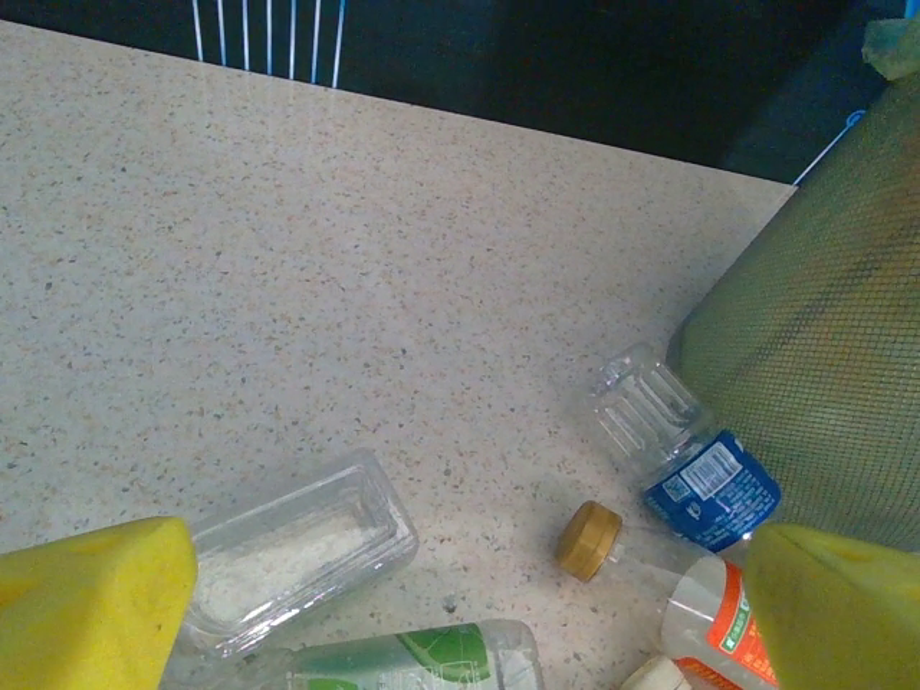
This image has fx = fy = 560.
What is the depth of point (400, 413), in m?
0.340
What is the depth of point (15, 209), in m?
0.345
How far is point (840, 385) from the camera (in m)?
0.279
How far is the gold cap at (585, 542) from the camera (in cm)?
29.2
